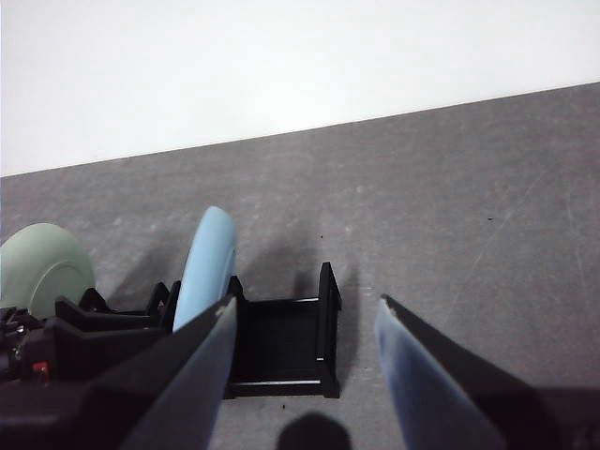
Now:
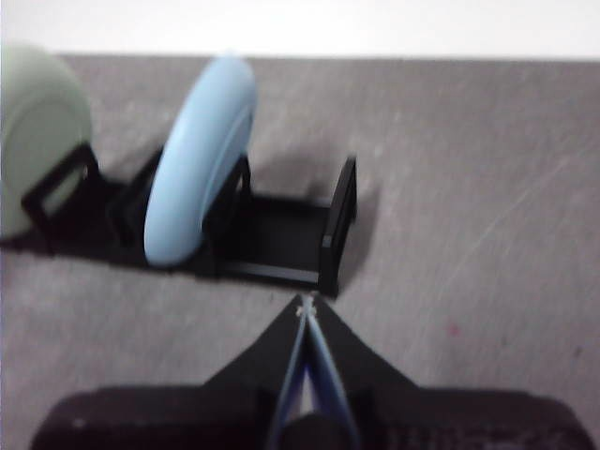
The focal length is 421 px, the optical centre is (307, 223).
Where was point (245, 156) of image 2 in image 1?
[234, 275]
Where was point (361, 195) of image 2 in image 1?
[342, 281]
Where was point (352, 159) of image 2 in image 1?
[327, 263]
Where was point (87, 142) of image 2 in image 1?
[93, 287]
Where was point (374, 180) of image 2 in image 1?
[350, 262]
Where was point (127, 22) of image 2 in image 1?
[96, 135]
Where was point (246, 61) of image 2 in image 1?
[213, 150]
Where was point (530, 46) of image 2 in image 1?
[464, 91]
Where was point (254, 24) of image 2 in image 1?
[214, 117]
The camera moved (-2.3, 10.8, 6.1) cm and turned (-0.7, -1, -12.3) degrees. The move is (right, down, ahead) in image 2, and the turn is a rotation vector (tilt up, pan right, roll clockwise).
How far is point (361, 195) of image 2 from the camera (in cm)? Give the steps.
In image 1: (342, 281)
Lens distortion: small
With the camera's turn undone = (342, 281) rotated by (0.7, 1, 12.3) degrees = (337, 283)
Shift in y = 283 − 195 = 88 px
Pixels from centre = 283 − 223 = 60 px
Depth = (focal length × move down − pixels from centre × move ahead) / shift = (421 × 10.8 − 60 × 6.1) / 88 = (4546.8 − 366) / 88 = 4180.8 / 88 = 47.5 cm
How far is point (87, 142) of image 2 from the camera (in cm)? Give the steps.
In image 1: (93, 287)
Lens distortion: small
With the camera's turn undone = (93, 287) rotated by (0.7, 1, 12.3) degrees = (94, 235)
Shift in y = 235 − 142 = 93 px
Pixels from centre = 235 − 223 = 12 px
Depth = (focal length × move down − pixels from centre × move ahead) / shift = (421 × 10.8 − 12 × 6.1) / 93 = (4546.8 − 73.2) / 93 = 4473.6 / 93 = 48.1 cm
